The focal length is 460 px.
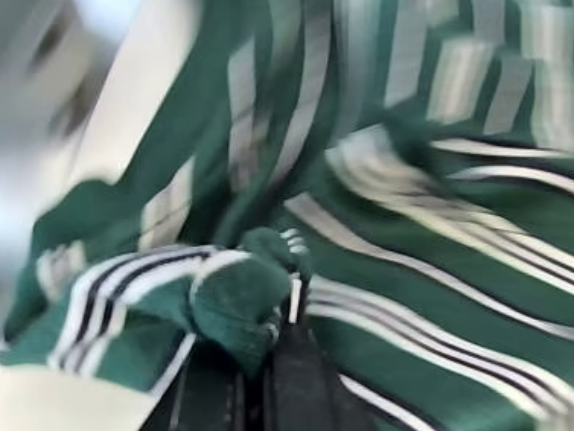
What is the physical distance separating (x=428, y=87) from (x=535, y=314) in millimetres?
81

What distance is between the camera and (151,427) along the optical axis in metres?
0.061

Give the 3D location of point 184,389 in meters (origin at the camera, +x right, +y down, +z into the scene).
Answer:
(-0.015, 0.026, 0.066)

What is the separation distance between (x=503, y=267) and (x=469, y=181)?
28 millimetres

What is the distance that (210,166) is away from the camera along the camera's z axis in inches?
5.73

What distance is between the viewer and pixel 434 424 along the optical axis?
4.33 inches

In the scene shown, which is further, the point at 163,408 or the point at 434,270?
the point at 434,270

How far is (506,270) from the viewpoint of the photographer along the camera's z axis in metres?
0.131

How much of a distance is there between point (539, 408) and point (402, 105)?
0.099m

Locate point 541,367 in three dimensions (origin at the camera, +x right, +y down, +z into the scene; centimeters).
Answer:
(6.7, 4.0, 12.0)

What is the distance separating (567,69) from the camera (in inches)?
6.68

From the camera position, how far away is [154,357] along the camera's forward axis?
3.38 inches

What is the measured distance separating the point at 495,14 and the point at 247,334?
6.66 inches

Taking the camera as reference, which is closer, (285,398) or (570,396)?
(285,398)

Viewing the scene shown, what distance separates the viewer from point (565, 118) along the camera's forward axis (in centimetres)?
15.8

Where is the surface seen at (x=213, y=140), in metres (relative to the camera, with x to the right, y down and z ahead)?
(-0.023, -0.023, 0.150)

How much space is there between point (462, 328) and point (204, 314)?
0.083 m

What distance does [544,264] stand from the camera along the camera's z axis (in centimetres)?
13.0

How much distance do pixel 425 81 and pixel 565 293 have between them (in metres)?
0.082

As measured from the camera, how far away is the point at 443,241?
0.441 feet

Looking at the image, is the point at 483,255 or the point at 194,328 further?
the point at 483,255
